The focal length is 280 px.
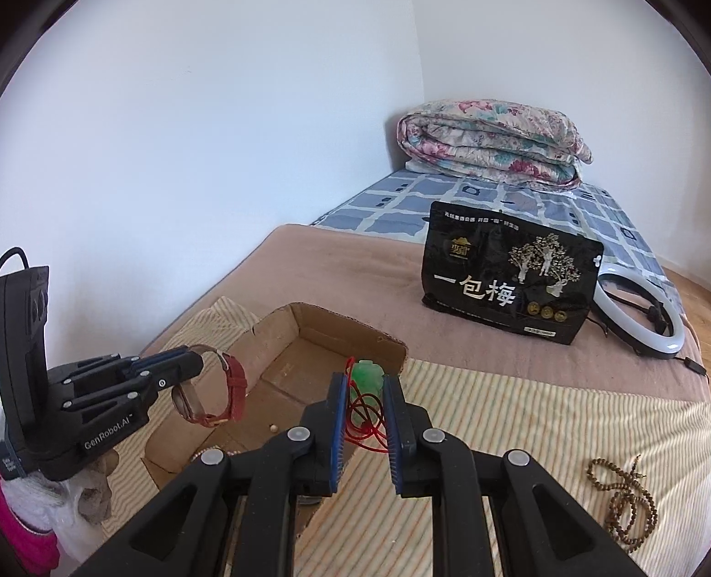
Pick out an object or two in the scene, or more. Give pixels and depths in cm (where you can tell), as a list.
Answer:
- striped cloth [541, 427]: 22.2 cm
- brown bead necklace [628, 505]

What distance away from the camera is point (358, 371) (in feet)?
0.41

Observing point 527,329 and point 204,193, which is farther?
point 204,193

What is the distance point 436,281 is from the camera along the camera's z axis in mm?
367

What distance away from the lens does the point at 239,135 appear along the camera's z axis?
18.77 inches

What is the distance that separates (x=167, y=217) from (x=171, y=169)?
8.5cm

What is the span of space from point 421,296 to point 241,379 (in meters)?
0.31

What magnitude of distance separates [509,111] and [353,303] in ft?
2.93

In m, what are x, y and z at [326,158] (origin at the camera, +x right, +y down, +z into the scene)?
(-0.082, -0.369, 0.734)

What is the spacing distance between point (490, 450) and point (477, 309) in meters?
0.19

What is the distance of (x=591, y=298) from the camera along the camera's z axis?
0.26 m

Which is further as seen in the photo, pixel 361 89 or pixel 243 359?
pixel 361 89

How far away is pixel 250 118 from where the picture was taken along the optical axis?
484 mm

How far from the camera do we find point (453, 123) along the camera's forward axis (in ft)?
2.79

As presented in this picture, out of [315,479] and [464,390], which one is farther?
[464,390]

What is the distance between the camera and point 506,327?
347 mm

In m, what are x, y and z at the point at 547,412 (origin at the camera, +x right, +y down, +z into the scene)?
(0.212, 0.133, 0.233)

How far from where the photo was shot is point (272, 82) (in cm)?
49.0
